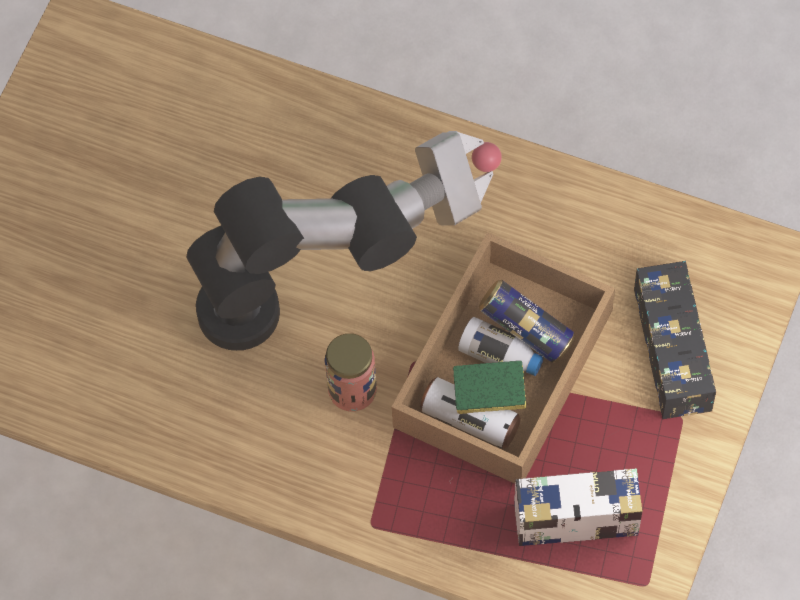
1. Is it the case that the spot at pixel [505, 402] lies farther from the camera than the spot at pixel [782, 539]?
No
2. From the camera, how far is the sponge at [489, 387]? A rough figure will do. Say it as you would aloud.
Twelve feet
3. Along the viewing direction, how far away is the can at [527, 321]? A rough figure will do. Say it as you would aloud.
Twelve feet
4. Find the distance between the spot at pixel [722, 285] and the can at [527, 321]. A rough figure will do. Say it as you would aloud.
One foot
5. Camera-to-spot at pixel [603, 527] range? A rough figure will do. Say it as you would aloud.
Twelve feet
